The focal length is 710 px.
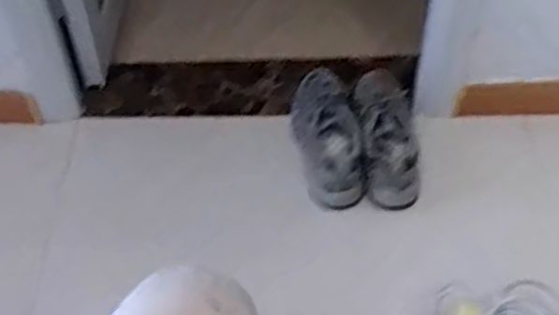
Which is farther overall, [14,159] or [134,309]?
[14,159]

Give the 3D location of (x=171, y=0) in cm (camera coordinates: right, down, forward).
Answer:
(-24.2, -35.1, 159.4)

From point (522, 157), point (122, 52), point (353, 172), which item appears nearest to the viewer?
point (353, 172)

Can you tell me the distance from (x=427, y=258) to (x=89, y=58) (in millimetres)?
703

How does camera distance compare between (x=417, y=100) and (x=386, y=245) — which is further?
(x=417, y=100)

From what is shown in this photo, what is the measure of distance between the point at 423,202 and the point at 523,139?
239mm

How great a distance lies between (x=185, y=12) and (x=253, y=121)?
45.4cm

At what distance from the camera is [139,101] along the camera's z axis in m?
1.394

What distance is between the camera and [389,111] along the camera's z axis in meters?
1.216

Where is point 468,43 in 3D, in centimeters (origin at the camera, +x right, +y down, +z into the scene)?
(31.9, -19.2, 123.6)

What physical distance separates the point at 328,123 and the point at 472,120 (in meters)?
0.308

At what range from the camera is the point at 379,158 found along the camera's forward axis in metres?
1.149

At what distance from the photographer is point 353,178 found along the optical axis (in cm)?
113.8

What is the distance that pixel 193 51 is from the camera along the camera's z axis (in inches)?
62.58

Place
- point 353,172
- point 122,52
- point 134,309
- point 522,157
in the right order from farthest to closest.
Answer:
point 122,52 → point 522,157 → point 353,172 → point 134,309

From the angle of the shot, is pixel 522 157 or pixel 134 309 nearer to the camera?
pixel 134 309

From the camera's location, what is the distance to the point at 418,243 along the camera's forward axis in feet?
3.846

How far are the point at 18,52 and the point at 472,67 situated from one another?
0.839m

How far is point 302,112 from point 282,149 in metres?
0.106

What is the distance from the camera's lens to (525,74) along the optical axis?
4.244 ft

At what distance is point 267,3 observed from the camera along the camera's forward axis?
169.4cm

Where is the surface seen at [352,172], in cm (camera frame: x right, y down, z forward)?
(11.5, 2.3, 113.2)

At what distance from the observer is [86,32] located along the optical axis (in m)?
1.318
